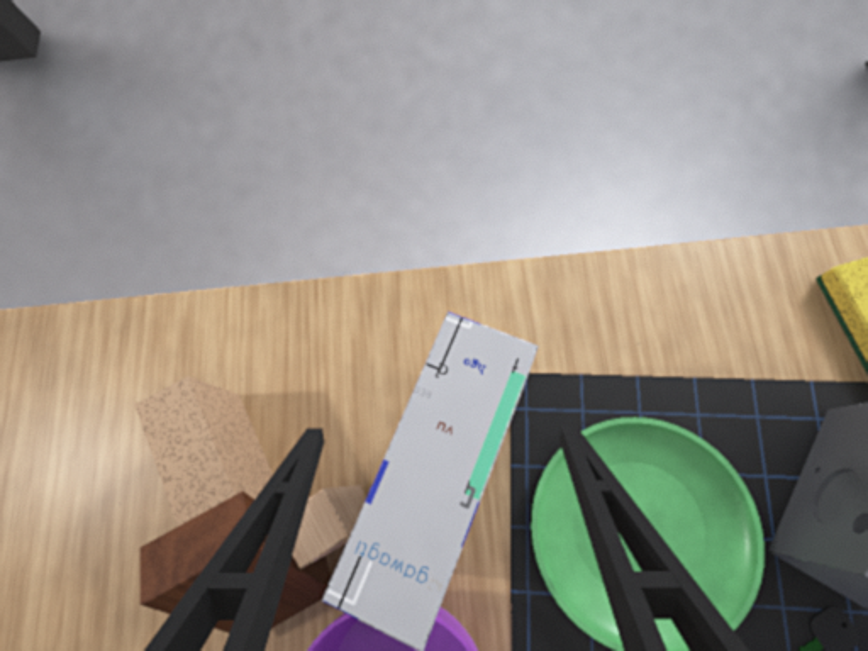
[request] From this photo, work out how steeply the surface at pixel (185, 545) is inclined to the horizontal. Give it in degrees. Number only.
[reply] 26
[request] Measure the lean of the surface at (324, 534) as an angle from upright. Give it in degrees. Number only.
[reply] 90
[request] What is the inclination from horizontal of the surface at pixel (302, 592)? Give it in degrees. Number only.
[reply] 64
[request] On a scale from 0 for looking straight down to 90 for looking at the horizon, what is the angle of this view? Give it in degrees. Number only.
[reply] 17
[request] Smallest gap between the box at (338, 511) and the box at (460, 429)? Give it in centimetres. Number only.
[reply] 1.3
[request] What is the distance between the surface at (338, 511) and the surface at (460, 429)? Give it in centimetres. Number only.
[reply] 11.9
